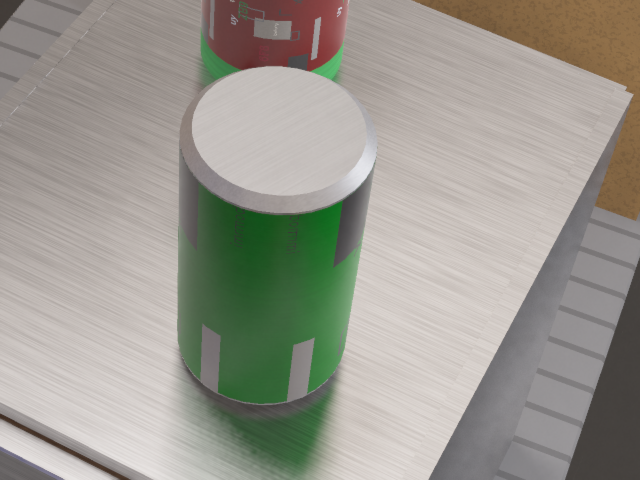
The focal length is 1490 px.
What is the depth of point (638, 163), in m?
1.015
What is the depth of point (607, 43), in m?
0.951
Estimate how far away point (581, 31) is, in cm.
95.2
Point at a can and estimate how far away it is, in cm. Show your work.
Pixel: (270, 230)
Edges: (178, 234), (362, 237)
Size in pixels = √((362 − 178)² + (237 − 234)²) = 184 px
True size ≈ 6.4 cm
Depth = focal length × true size ÷ size in pixels = 1490 × 6.4 ÷ 184 = 51.8 cm
